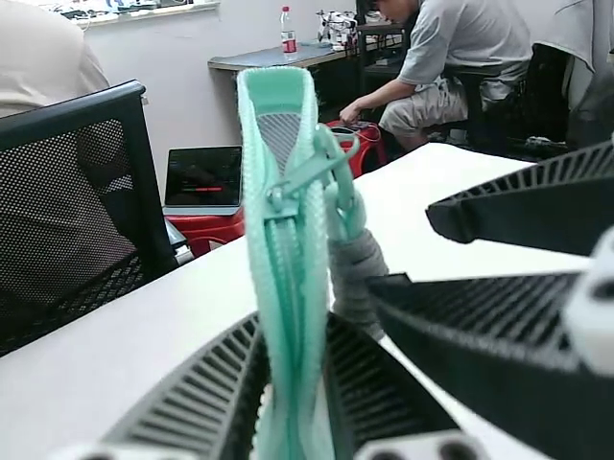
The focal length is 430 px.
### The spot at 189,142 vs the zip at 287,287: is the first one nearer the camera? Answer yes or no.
no

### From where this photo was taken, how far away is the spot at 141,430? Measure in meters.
around 0.081 meters

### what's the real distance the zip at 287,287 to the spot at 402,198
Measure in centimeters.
around 44.3 centimeters

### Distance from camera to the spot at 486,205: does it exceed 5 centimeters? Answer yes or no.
yes

